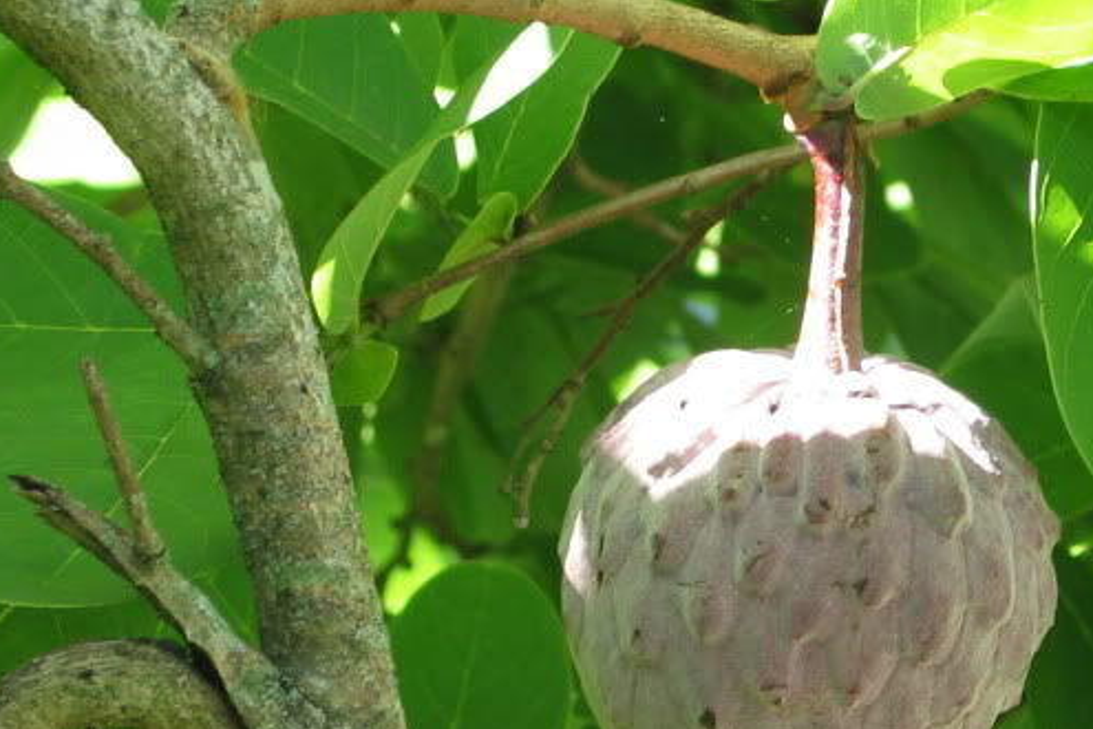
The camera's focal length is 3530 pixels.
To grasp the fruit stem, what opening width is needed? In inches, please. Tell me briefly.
Approximately 0.3 inches.
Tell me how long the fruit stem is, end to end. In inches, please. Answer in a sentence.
My estimate is 1.6 inches.
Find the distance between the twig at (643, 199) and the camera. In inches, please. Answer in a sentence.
It's about 22.5 inches away.
